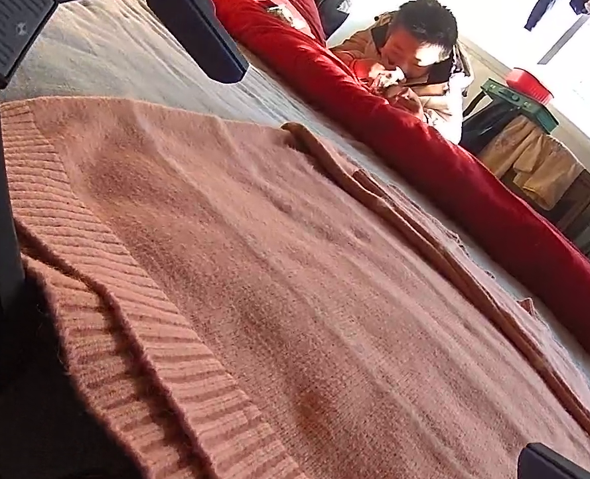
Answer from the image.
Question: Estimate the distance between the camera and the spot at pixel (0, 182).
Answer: 10.1 centimetres.

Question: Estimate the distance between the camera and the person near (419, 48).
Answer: 114.8 centimetres.

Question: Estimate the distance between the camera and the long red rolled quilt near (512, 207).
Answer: 77.8 centimetres.

